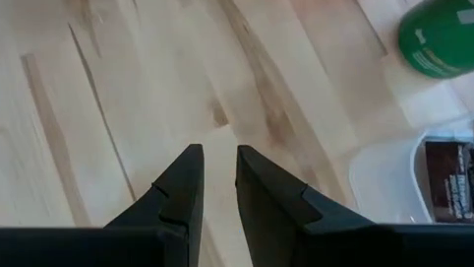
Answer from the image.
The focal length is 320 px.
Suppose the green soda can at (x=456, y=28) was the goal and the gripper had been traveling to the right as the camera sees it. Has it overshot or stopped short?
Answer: Stopped short
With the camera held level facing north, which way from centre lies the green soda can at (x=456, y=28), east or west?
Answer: East
